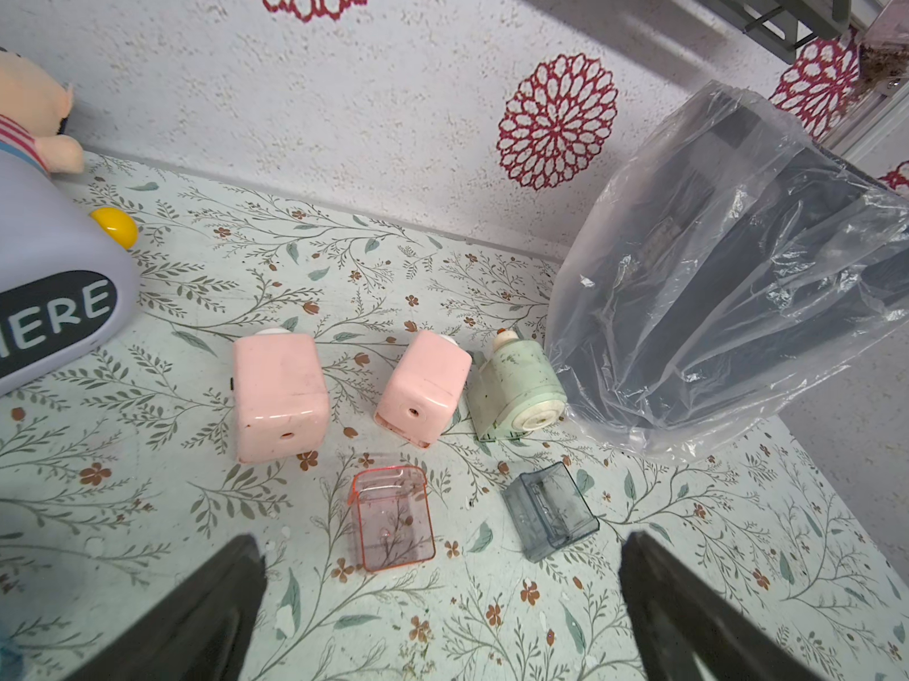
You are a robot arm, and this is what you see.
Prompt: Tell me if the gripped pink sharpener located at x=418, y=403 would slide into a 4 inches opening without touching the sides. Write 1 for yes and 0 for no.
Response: 1

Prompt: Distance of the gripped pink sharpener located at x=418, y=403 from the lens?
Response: 27.3 centimeters

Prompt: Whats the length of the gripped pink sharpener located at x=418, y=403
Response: 8.0 centimeters

